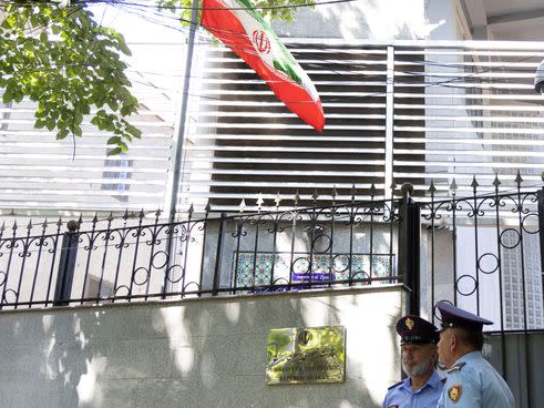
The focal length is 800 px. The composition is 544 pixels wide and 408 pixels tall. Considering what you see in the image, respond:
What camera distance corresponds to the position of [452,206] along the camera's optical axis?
681 centimetres

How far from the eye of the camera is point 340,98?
11527 mm

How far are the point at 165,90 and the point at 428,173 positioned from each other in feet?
13.6

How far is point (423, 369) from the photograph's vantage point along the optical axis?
4804mm

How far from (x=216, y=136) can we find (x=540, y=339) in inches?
241

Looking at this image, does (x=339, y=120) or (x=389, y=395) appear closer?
(x=389, y=395)

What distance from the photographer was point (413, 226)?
6923 millimetres

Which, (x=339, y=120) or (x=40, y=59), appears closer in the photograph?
(x=40, y=59)

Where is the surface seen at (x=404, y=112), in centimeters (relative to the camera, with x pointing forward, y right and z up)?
(1147, 192, 132)

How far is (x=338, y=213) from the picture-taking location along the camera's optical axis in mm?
7407

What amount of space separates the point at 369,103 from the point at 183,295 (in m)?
5.02

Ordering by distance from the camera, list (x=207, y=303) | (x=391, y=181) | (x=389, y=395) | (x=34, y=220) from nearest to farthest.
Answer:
(x=389, y=395), (x=207, y=303), (x=391, y=181), (x=34, y=220)

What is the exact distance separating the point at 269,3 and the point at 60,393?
776cm

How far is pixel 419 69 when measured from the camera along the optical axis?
11672 mm

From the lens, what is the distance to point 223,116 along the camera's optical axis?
11.8m

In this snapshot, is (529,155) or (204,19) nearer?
(204,19)

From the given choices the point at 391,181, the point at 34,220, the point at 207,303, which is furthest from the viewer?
the point at 34,220

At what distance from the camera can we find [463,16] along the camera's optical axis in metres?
15.4

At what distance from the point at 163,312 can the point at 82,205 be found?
467cm

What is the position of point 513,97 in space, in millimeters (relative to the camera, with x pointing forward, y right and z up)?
(11243, 3438, 1522)

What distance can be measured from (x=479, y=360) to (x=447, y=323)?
28 centimetres

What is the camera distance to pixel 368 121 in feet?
37.5

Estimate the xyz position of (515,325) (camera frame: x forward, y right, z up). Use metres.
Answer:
(10.57, 3.29, -1.64)
